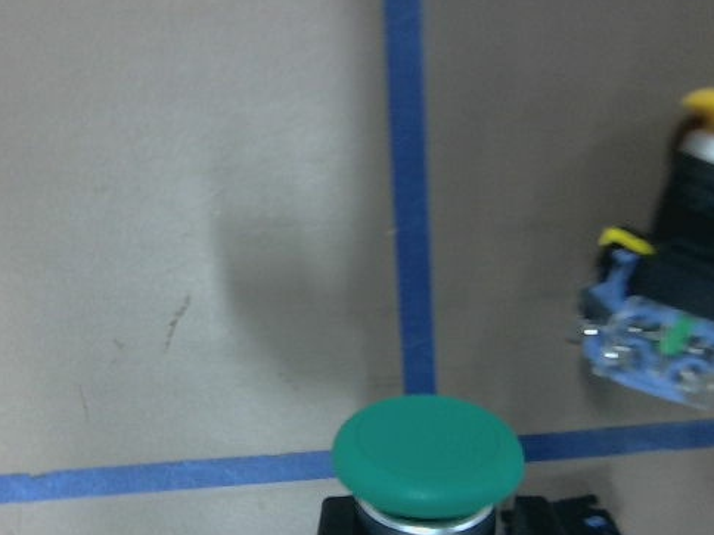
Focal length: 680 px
camera range to pixel (x=419, y=127): 18.9 cm.
Euclidean pixel (x=431, y=494)–pixel (x=33, y=5): 15.5 cm.
camera-to-pixel (x=301, y=9) distance: 18.1 cm.
pixel (x=489, y=145) depth: 19.0 cm.
shallower of pixel (x=104, y=240) and pixel (x=431, y=494): Pixel (x=431, y=494).
pixel (x=227, y=214) depth: 19.3 cm.
pixel (x=33, y=5) z distance from camera: 18.0 cm.
